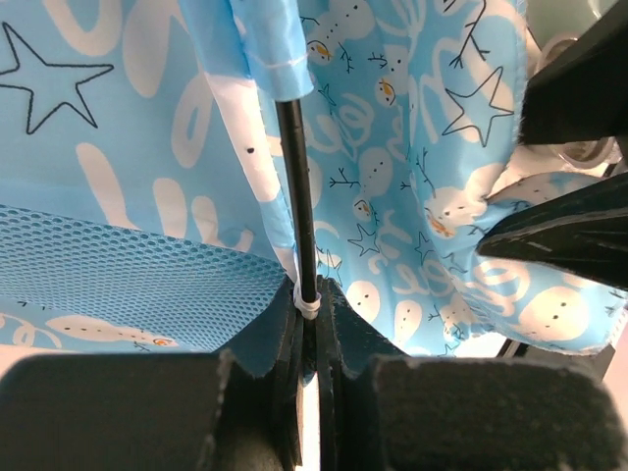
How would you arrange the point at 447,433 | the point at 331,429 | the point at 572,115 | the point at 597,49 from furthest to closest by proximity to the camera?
the point at 572,115 → the point at 597,49 → the point at 331,429 → the point at 447,433

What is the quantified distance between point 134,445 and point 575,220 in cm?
17.8

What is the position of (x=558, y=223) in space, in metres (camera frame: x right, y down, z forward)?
(0.104, -0.011, 0.161)

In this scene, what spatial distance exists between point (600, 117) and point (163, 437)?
0.820 ft

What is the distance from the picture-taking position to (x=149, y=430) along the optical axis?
0.03 meters

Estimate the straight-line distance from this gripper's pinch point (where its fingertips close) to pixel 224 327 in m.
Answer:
0.08

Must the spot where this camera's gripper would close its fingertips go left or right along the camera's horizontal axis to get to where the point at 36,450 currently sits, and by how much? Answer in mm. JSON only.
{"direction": "left", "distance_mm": 20}

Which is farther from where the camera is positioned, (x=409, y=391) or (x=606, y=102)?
(x=606, y=102)

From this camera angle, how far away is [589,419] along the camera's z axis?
0.102 ft

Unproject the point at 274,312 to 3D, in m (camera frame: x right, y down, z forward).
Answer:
(-0.010, 0.017, 0.105)

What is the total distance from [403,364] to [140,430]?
0.074ft

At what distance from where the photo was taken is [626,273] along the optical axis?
0.17 meters

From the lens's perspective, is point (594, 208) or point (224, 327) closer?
point (594, 208)

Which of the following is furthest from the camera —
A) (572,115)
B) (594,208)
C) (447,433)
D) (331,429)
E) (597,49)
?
(572,115)

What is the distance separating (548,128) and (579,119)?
0.01 m

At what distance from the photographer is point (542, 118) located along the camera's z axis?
20.7cm

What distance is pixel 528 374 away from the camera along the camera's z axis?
0.109 ft

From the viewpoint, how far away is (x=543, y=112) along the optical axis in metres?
0.20

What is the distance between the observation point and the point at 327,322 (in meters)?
0.10

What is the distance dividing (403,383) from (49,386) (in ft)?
0.10

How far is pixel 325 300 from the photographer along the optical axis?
115mm

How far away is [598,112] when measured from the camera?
0.20 meters

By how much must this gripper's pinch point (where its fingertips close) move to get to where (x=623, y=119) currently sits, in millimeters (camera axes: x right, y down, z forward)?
(164, -85, 48)

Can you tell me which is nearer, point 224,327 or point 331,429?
point 331,429

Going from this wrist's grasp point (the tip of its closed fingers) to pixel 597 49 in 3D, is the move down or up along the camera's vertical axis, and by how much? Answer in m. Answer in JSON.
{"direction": "up", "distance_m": 0.111}

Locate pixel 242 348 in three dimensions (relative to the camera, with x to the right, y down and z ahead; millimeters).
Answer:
(-15, 21, 81)

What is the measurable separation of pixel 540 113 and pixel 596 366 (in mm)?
401
